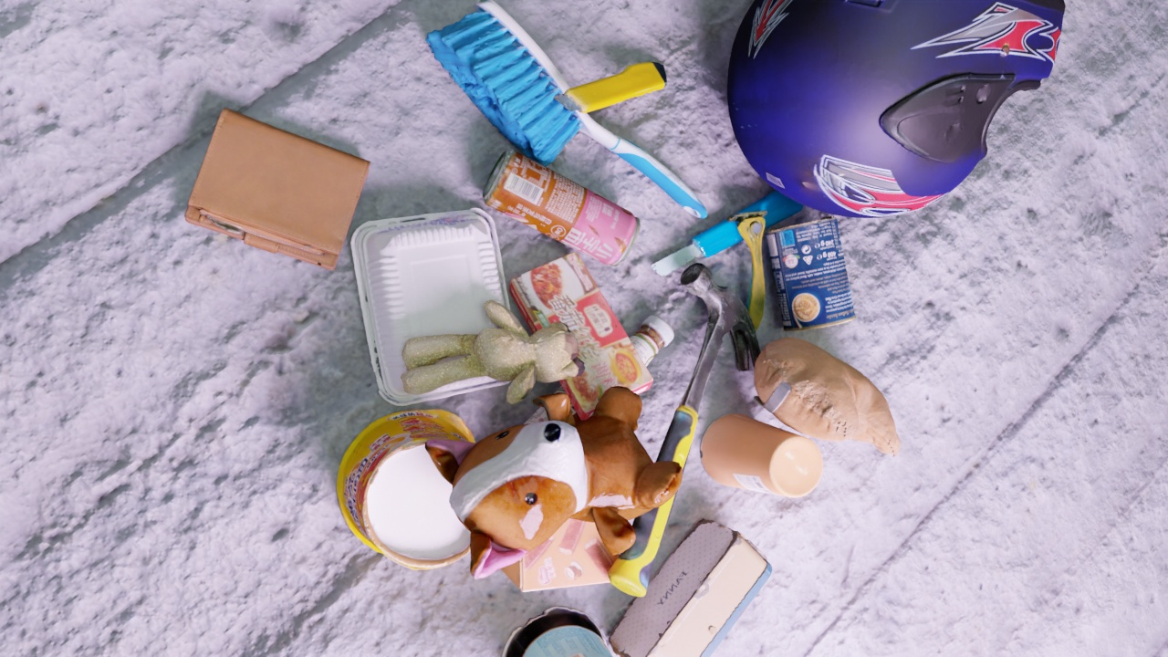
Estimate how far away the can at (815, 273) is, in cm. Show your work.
Edge pixels: (799, 223), (819, 328)
Real size ≈ 11.2 cm
Size in pixels = √((819 − 799)² + (328 − 223)²) = 107 px
Focal length ≈ 840 px
Distance from the camera = focal length × real size / size in pixels = 840 × 11.2 / 107 = 87.9 cm
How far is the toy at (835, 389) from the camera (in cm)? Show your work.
Edge pixels: (756, 359), (899, 445)
Real size ≈ 17.3 cm
Size in pixels = √((899 − 756)² + (445 − 359)²) = 167 px
Distance from the camera = focal length × real size / size in pixels = 840 × 17.3 / 167 = 87.0 cm
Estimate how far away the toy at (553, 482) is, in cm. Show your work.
Edge pixels: (470, 542), (682, 469)
Real size ≈ 18.0 cm
Size in pixels = √((682 − 470)² + (542 − 469)²) = 224 px
Distance from the camera = focal length × real size / size in pixels = 840 × 18.0 / 224 = 67.5 cm
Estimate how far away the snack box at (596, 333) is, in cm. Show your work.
Edge pixels: (561, 256), (639, 394)
Real size ≈ 15.0 cm
Size in pixels = √((639 − 561)² + (394 − 256)²) = 159 px
Distance from the camera = focal length × real size / size in pixels = 840 × 15.0 / 159 = 79.2 cm
